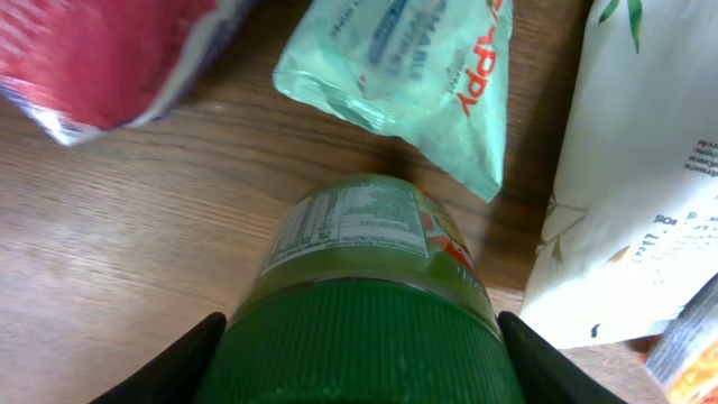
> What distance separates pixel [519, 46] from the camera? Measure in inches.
5.0 in
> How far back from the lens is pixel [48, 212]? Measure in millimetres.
169 mm
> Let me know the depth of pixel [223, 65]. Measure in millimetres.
138 mm
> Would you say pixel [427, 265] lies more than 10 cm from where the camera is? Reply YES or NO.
NO
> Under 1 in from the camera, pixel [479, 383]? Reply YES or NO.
NO
